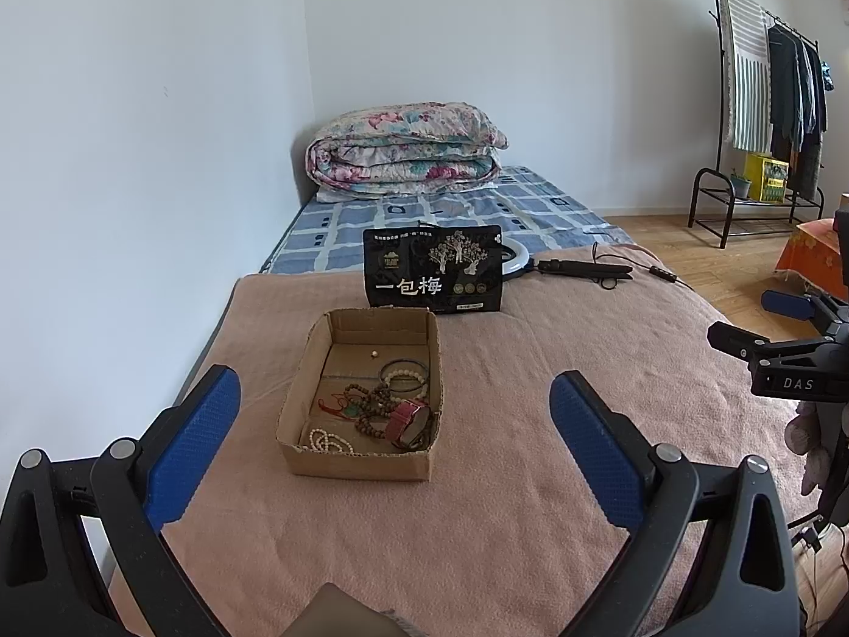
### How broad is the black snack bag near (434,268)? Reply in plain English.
The estimated width of the black snack bag near (434,268) is 5.9 inches.

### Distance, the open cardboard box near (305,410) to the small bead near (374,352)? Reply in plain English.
Straight-line distance, the open cardboard box near (305,410) to the small bead near (374,352): 5.9 inches.

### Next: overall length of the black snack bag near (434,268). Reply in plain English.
From one end to the other, the black snack bag near (434,268) is roughly 9.3 inches.

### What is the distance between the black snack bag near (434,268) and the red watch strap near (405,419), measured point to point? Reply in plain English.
The straight-line distance between the black snack bag near (434,268) and the red watch strap near (405,419) is 12.2 inches.

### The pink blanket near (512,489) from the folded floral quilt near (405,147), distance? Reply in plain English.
The pink blanket near (512,489) and the folded floral quilt near (405,147) sit about 46.5 inches from each other.

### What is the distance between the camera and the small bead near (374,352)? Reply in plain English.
The depth of the small bead near (374,352) is 21.8 inches.

